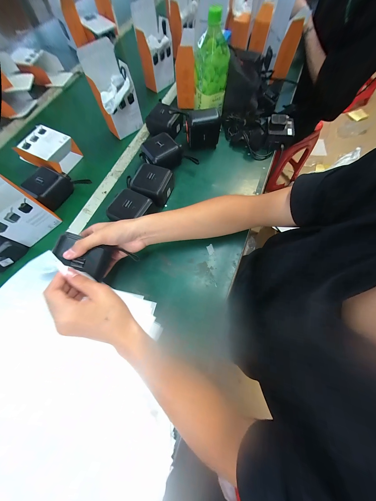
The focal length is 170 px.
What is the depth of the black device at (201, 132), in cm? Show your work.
Opposite edges: (203, 109), (203, 149)
True span ≈ 11.4 cm
Span in pixels = 149 - 109 = 40 px
Depth = focal length × true span / span in pixels = 170 × 11.4 / 40 = 48.5 cm
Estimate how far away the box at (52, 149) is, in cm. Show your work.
Opposite edges: (22, 139), (78, 162)
True span ≈ 18.0 cm
Span in pixels = √((78 - 22)² + (162 - 139)²) = 61 px
Depth = focal length × true span / span in pixels = 170 × 18.0 / 61 = 50.2 cm
